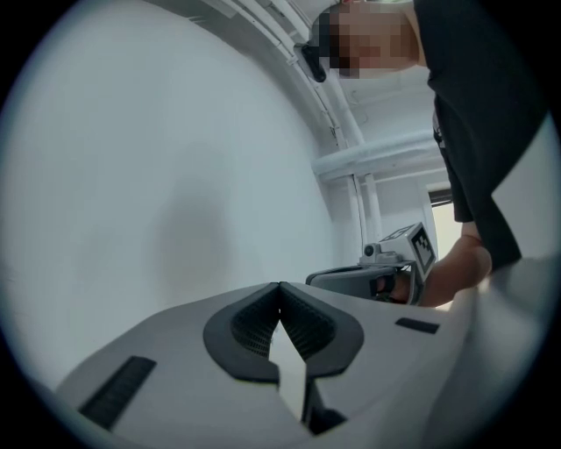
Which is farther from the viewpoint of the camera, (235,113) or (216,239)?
(235,113)

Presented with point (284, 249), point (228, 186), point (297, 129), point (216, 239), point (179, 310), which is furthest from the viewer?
point (297, 129)

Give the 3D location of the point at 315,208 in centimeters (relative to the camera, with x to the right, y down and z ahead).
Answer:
(31.6, -14.3, 117.8)

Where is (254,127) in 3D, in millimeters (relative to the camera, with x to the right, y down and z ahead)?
(-146, -547, 646)

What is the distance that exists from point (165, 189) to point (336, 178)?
4.940ft

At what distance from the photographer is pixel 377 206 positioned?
44.28 inches

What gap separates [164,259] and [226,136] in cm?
53.1

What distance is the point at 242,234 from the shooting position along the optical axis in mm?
520

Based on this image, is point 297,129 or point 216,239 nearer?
point 216,239

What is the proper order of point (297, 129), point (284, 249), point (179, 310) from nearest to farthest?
point (179, 310) < point (284, 249) < point (297, 129)

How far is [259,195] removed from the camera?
0.630 m

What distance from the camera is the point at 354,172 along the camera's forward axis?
1.216 metres

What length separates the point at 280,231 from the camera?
725 mm

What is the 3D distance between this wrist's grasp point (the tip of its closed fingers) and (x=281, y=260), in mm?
611

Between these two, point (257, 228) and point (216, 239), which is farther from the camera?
point (257, 228)

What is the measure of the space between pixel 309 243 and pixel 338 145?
125.4cm

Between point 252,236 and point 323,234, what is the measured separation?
0.895 meters

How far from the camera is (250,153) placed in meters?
0.605

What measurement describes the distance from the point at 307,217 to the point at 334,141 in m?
1.360

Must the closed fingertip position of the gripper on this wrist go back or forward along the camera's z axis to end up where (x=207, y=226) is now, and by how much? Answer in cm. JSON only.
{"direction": "forward", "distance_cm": 29.4}

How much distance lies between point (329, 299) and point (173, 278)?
0.408m

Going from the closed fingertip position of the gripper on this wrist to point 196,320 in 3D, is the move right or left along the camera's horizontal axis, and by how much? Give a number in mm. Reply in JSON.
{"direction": "left", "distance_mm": 54}

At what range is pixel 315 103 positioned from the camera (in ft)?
5.113

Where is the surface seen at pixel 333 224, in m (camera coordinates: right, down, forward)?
(0.663, 0.002, 1.584)

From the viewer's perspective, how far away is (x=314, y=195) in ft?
3.925

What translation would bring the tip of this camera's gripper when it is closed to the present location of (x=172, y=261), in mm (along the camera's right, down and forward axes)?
(-308, 52, 190)

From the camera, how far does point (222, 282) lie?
0.418 metres
